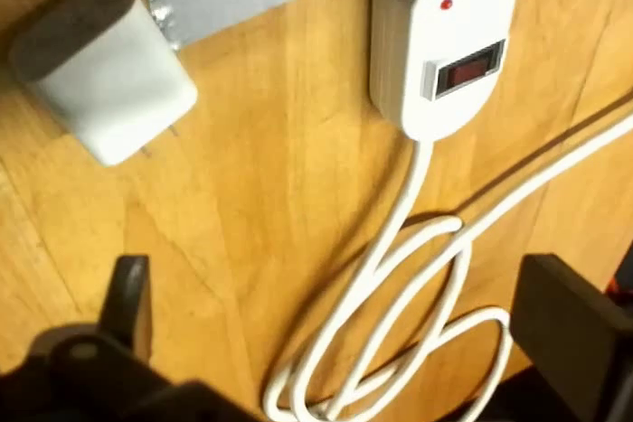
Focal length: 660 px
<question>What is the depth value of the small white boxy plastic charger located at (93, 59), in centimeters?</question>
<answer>19.0 centimeters</answer>
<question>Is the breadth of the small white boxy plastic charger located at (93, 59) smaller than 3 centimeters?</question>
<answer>no</answer>
